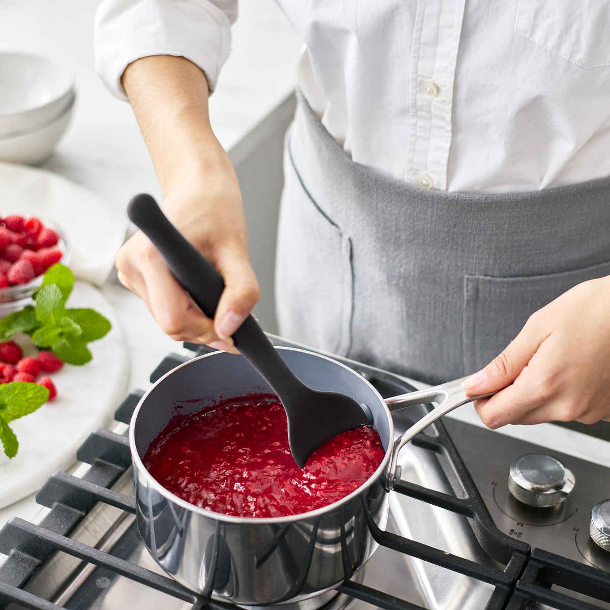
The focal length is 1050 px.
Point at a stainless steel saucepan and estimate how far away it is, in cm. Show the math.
Position in the image: (283, 538)
Edges: (144, 538), (473, 399)
Apparent size = √((473 − 144)² + (538 − 399)²) = 357 px
True size ≈ 23.2 cm
Depth = focal length × true size ÷ apparent size = 1050 × 23.2 ÷ 357 = 68.2 cm
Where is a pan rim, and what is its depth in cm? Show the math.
Position in the image: (260, 519)
Edges: (132, 457), (392, 452)
Apparent size = √((392 − 132)² + (457 − 452)²) = 260 px
True size ≈ 16.2 cm
Depth = focal length × true size ÷ apparent size = 1050 × 16.2 ÷ 260 = 65.4 cm
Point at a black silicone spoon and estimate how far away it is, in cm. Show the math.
Position in the image: (250, 338)
Edges: (133, 197), (332, 435)
Apparent size = √((332 − 133)² + (435 − 197)²) = 310 px
True size ≈ 21.2 cm
Depth = focal length × true size ÷ apparent size = 1050 × 21.2 ÷ 310 = 71.8 cm
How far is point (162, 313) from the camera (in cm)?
69.9
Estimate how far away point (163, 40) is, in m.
0.908
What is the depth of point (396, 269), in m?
1.045
